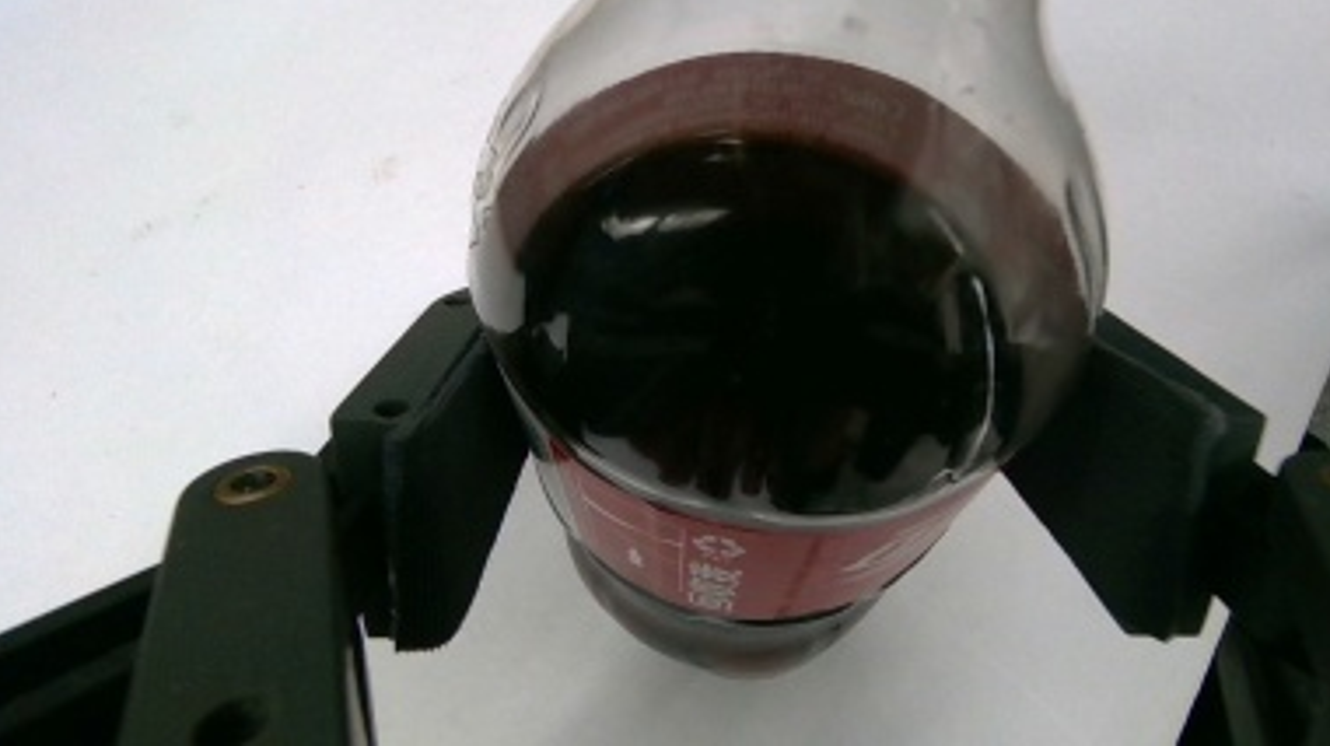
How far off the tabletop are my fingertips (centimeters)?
9.9 centimeters
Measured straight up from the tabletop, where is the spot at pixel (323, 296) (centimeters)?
0.0 centimeters
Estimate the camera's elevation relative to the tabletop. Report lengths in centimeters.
19.6 centimeters
